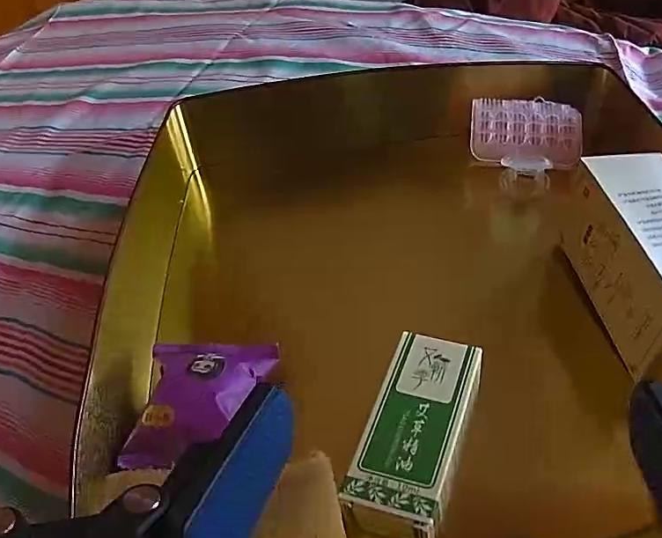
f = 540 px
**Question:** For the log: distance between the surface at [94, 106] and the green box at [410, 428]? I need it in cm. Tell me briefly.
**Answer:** The estimated distance from the green box at [410, 428] to the surface at [94, 106] is 39.5 cm.

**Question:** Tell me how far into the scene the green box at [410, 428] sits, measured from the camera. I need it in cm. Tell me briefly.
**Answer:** Seen from the camera, the green box at [410, 428] lies at a depth of 17.2 cm.

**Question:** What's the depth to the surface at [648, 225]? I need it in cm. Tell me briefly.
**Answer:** The surface at [648, 225] is at a depth of 19.3 cm.

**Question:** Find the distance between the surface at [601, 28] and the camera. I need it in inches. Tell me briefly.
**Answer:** From the lens, the surface at [601, 28] is about 19.4 in away.

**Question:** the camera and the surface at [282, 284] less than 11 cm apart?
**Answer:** No

